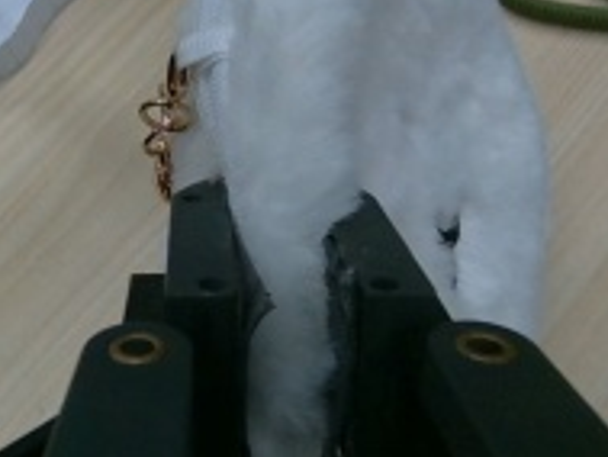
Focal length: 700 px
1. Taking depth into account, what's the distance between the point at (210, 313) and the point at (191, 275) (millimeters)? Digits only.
6
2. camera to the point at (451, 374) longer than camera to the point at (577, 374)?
Nope.
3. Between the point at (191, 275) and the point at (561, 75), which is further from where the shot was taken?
point at (561, 75)
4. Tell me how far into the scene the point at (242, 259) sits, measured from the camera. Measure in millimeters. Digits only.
97
